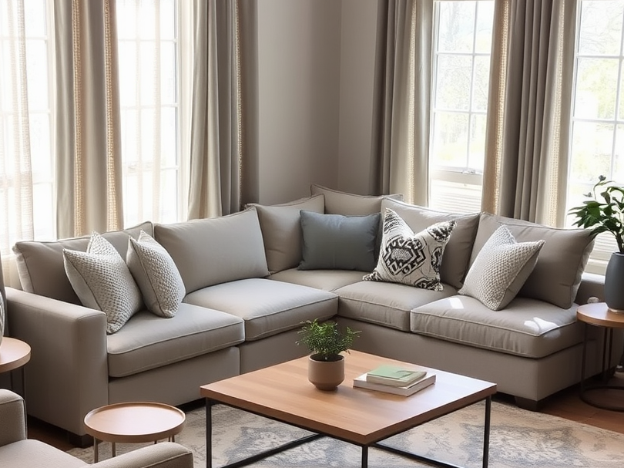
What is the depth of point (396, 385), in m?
4.637
